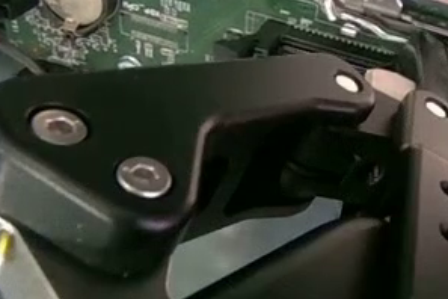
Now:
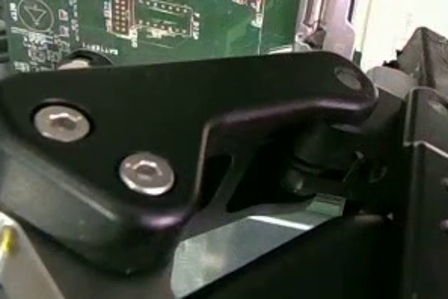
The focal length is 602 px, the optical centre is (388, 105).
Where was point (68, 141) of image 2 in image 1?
on the gripper
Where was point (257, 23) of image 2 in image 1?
out of view
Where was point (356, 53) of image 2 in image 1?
out of view
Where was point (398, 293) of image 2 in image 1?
on the gripper
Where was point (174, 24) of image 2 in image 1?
out of view
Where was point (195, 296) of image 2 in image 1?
on the gripper
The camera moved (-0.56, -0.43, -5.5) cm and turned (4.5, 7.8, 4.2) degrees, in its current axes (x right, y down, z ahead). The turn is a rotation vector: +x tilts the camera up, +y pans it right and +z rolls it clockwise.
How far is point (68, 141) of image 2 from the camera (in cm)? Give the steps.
Match in image 1: it moves with the camera, so can't triangulate
Depth by eye ≈ 7.0 cm
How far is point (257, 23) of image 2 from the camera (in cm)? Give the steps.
Match in image 1: out of view, so can't triangulate
Depth by eye ≈ 20.0 cm
